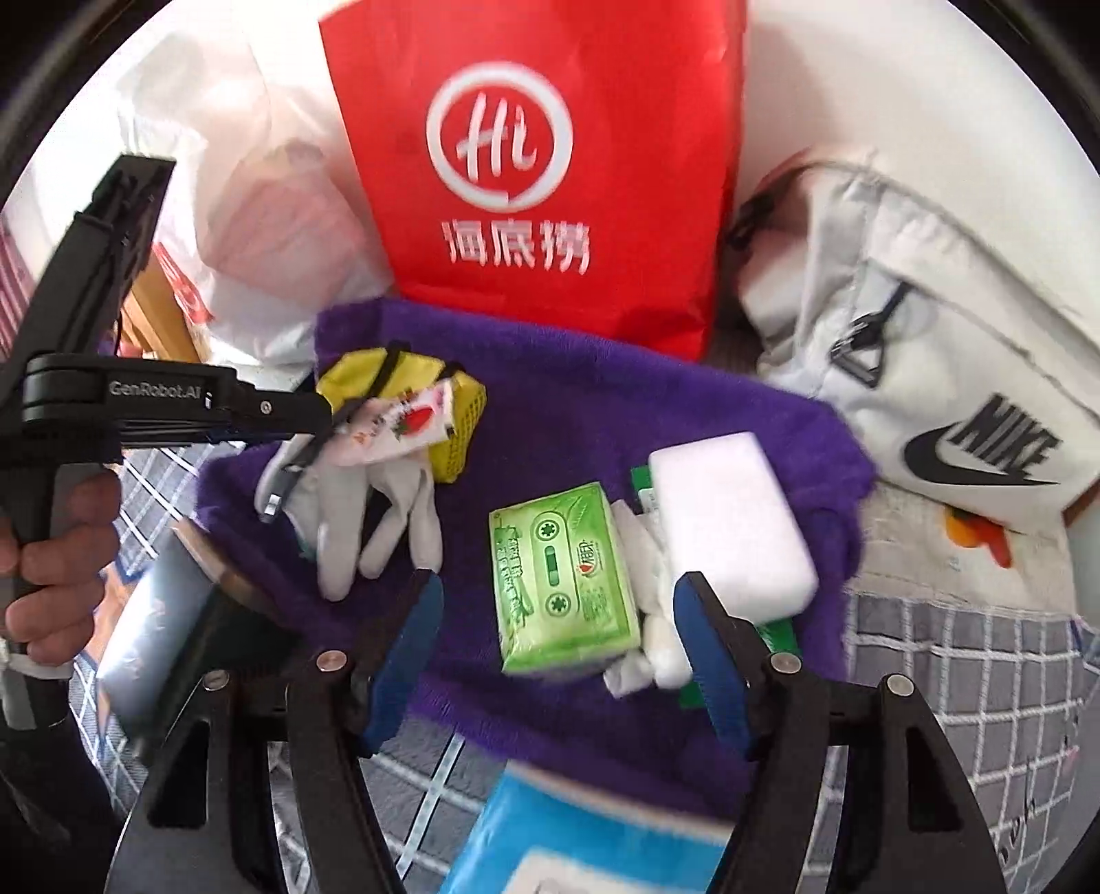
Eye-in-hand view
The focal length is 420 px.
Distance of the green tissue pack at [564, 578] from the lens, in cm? 16.2 cm.
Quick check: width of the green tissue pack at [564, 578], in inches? 2.1 in.
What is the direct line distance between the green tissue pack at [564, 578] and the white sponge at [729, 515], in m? 0.069 m.
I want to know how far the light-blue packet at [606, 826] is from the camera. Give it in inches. 3.5 in.
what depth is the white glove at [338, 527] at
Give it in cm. 17.7 cm.
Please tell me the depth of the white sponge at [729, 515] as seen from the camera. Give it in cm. 15.4 cm.
